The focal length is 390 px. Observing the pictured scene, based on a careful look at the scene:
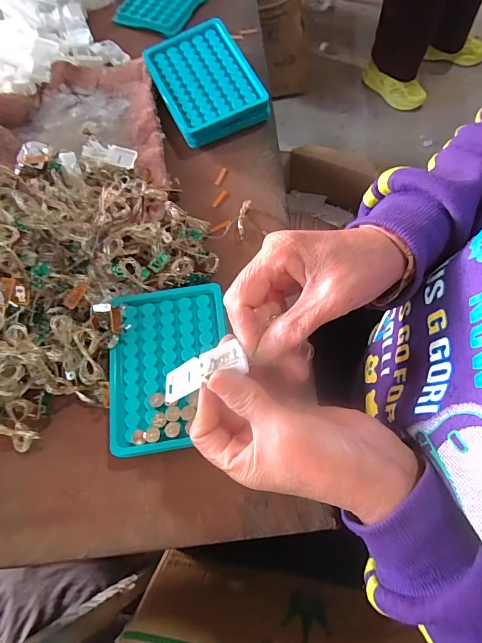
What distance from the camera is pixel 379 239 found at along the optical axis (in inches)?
8.90

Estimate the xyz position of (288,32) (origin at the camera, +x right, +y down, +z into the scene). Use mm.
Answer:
(156, -878, 1213)

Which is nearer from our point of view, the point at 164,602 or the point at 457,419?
the point at 457,419

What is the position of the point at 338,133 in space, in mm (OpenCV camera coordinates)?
(353, -657, 1368)

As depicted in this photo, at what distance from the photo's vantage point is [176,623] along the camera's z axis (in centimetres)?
47.9

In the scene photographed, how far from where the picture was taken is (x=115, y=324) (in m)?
0.331

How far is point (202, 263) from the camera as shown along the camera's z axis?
1.222ft

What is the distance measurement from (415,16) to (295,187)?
2.520ft

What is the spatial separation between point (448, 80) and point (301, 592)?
1706mm

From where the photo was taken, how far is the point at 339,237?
8.80 inches

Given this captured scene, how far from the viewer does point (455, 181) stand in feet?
0.788

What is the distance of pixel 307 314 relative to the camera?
21.4 centimetres

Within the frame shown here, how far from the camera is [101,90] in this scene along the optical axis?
0.473m

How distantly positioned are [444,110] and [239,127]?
1.305 m

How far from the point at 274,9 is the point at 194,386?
1.303 meters

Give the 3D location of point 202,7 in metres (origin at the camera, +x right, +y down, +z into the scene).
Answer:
(-0.044, -0.404, 0.526)

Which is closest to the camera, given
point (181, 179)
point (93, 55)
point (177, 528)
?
point (177, 528)

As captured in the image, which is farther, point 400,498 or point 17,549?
point 17,549

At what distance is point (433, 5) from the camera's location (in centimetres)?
131.7

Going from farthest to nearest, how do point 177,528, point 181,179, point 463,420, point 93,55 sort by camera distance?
1. point 93,55
2. point 181,179
3. point 177,528
4. point 463,420

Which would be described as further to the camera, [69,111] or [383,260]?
[69,111]

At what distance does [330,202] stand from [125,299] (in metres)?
1.008
